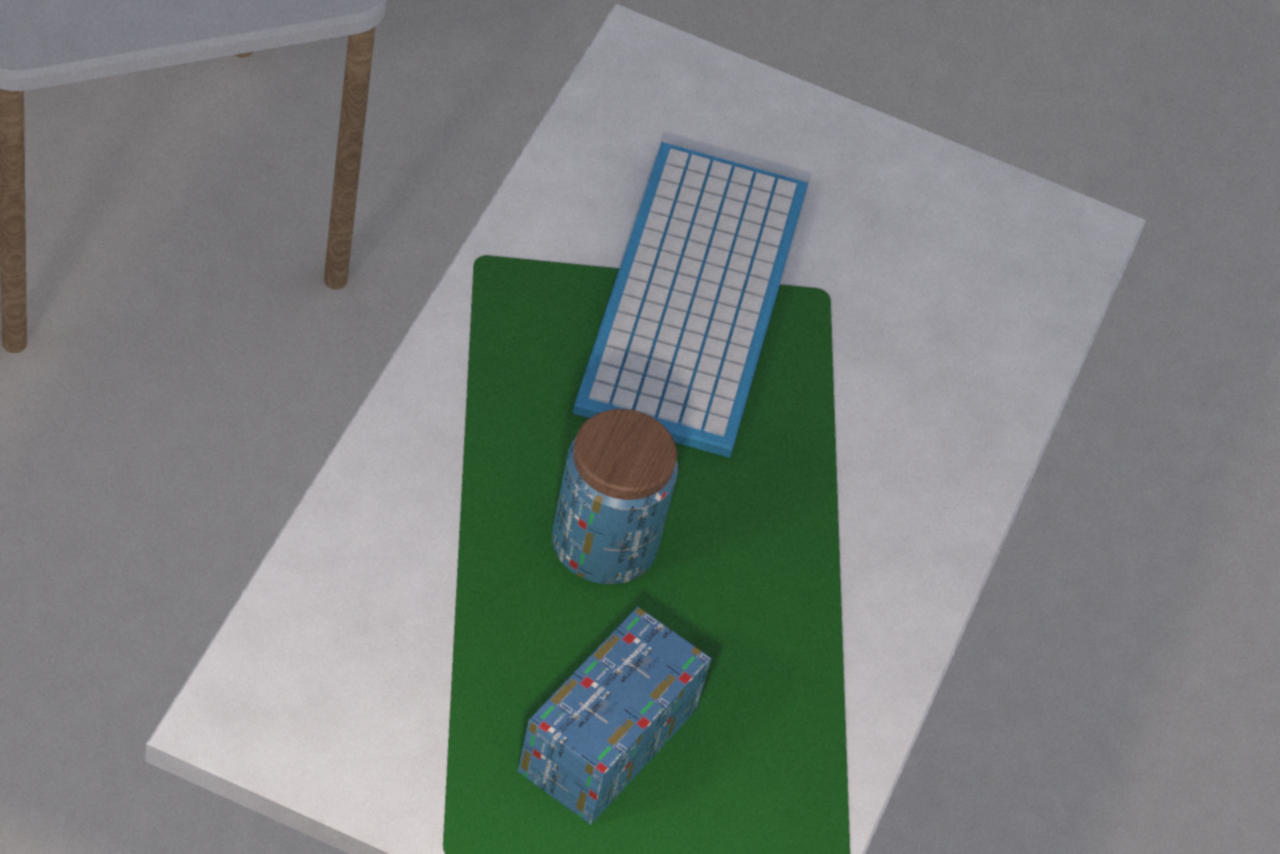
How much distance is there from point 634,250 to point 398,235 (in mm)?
1197

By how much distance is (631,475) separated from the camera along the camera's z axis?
93.97 inches

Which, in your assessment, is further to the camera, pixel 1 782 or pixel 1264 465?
pixel 1264 465

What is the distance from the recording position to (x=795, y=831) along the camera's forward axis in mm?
2367

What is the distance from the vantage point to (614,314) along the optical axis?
262.2 cm

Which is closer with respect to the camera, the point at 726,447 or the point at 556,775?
the point at 556,775

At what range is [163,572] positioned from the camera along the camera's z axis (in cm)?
349.2

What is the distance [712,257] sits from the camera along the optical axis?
2.670 meters

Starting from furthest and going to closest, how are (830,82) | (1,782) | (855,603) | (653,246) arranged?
1. (830,82)
2. (1,782)
3. (653,246)
4. (855,603)

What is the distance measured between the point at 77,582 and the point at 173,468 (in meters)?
0.185

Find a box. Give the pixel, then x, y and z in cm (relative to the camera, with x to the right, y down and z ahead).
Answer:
[613,715], at (-1.9, 20.7, 231.9)

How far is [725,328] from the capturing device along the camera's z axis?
262.6 centimetres

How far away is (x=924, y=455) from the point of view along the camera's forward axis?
2.599m

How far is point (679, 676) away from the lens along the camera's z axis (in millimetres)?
2347

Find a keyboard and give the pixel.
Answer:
(694,296)

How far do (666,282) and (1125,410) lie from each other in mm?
1304

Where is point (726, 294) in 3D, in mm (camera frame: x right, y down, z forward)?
(71, -109, 2648)

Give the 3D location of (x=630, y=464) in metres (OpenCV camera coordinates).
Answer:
(-0.007, 0.028, 2.393)

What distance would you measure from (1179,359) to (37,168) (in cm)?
138.0
